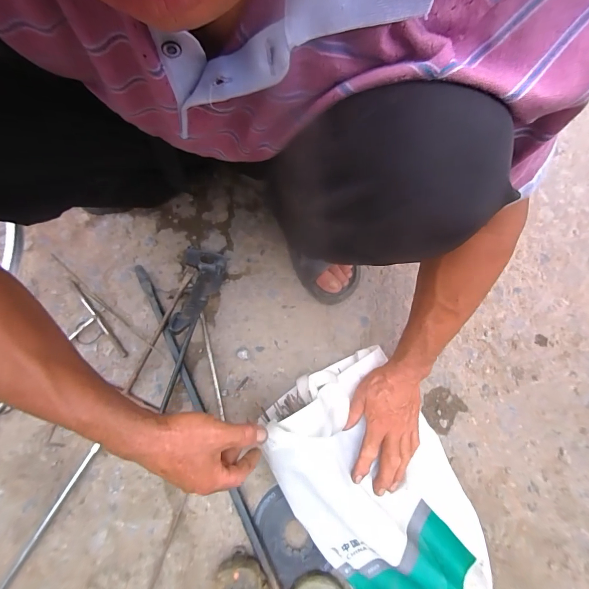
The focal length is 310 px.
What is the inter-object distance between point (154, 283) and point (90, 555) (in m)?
0.413

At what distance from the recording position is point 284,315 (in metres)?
0.571

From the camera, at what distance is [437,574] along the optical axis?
0.415m

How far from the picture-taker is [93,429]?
26.5 centimetres

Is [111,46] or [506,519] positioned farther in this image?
[506,519]

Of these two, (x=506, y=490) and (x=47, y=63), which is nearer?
(x=47, y=63)

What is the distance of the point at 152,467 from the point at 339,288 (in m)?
0.381

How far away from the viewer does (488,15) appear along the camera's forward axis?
16.1 centimetres

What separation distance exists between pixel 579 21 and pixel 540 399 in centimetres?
58.3

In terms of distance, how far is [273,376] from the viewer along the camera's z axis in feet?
1.776

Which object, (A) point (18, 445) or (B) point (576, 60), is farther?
(A) point (18, 445)

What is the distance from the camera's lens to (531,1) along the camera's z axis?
15.3 cm

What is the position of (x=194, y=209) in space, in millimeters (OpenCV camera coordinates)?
(-210, -180, 619)

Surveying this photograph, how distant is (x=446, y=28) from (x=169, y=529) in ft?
2.104

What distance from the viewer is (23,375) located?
0.237m

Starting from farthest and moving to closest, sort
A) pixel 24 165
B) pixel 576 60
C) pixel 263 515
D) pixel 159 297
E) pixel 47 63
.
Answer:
1. pixel 159 297
2. pixel 263 515
3. pixel 24 165
4. pixel 47 63
5. pixel 576 60

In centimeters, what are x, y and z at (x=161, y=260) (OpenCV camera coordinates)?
(-26.0, -6.9, 58.2)

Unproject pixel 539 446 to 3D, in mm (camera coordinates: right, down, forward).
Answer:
(402, 247, 545)

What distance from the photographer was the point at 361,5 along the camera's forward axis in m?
0.158

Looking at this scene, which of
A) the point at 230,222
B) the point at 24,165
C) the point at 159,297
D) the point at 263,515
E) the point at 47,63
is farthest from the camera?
the point at 230,222

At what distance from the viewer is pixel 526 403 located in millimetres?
564

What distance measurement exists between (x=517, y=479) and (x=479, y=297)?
348 millimetres

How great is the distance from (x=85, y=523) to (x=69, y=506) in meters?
0.035
